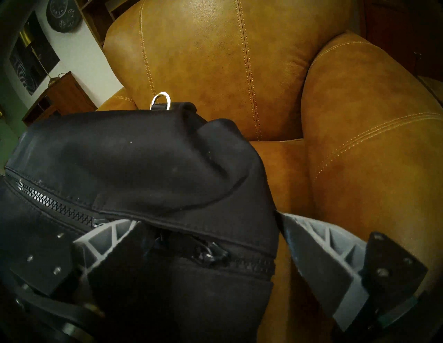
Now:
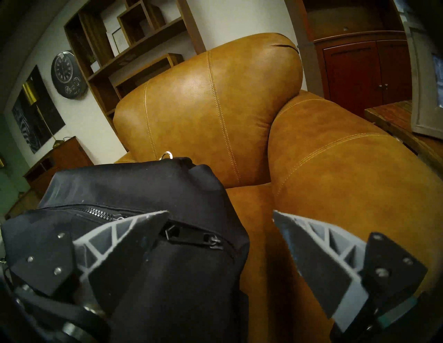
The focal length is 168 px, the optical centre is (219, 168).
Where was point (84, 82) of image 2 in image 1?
[78, 13]
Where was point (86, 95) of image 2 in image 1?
[80, 26]
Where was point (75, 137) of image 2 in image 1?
[70, 72]
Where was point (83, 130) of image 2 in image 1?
[78, 64]
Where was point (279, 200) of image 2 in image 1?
[326, 181]
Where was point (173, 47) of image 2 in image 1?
out of view
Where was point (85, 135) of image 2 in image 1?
[80, 69]
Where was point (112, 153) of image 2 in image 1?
[110, 86]
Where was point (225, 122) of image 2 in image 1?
[250, 52]
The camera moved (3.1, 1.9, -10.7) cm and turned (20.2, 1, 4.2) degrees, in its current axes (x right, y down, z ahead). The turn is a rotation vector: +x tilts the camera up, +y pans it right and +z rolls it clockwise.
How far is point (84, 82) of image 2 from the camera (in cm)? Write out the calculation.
Match in image 1: (78, 13)
Lens distortion: too large to triangulate
Estimated depth: about 161.4 cm
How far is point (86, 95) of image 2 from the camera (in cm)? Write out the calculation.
Match in image 1: (80, 26)
Lens distortion: too large to triangulate
Estimated depth: about 175.5 cm
